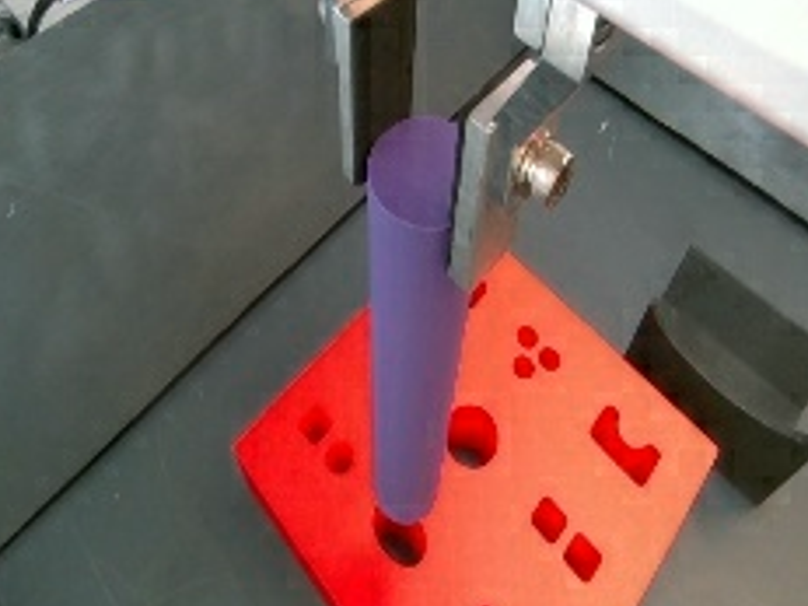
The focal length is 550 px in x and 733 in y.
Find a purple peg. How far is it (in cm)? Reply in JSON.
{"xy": [417, 334], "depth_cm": 17.0}
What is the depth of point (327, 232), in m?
0.51
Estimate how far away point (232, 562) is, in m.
0.37
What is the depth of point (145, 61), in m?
0.41
